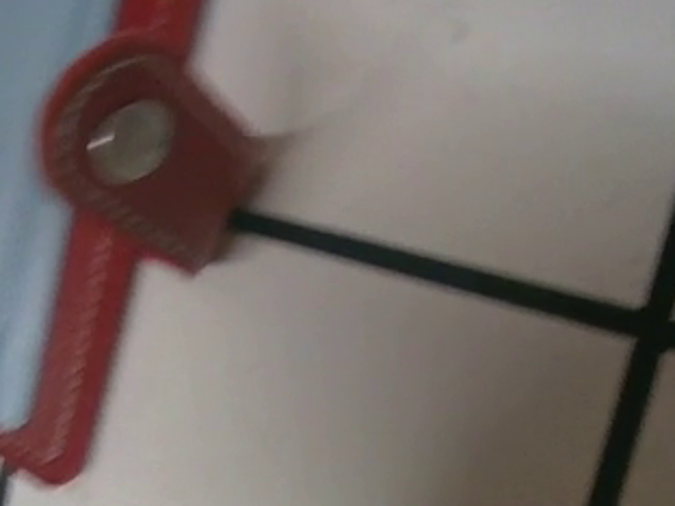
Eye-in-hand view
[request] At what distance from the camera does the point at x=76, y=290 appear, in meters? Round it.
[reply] 0.14
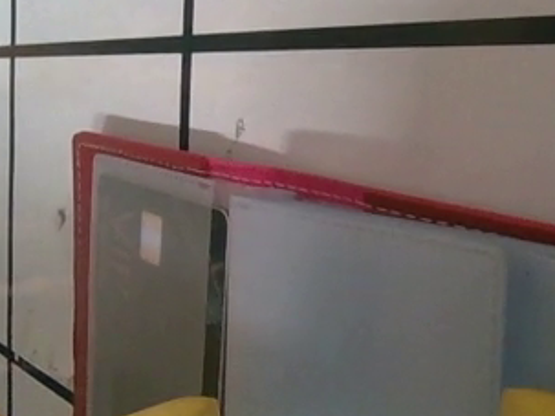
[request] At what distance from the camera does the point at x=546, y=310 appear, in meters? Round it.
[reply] 0.09
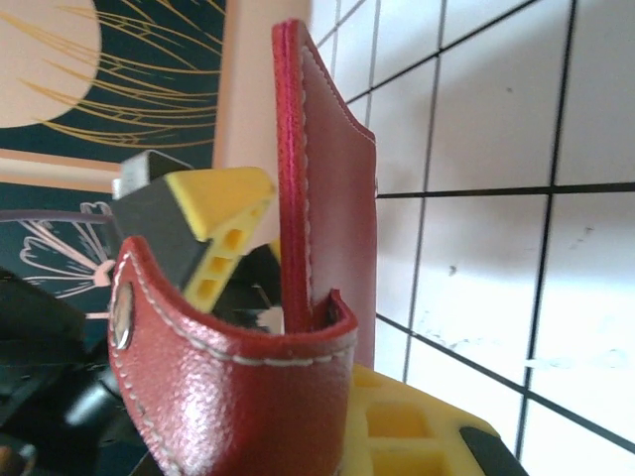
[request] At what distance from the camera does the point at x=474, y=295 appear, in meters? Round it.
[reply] 0.23
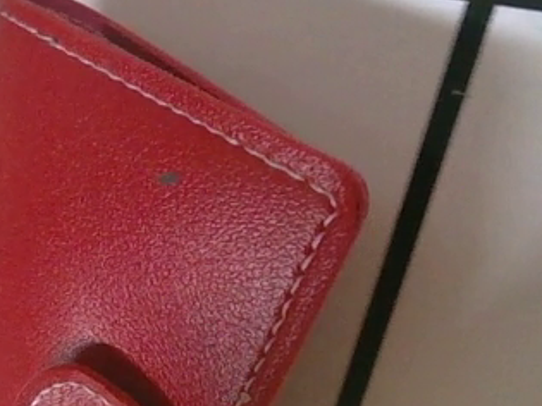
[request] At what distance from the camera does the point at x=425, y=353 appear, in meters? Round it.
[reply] 0.10
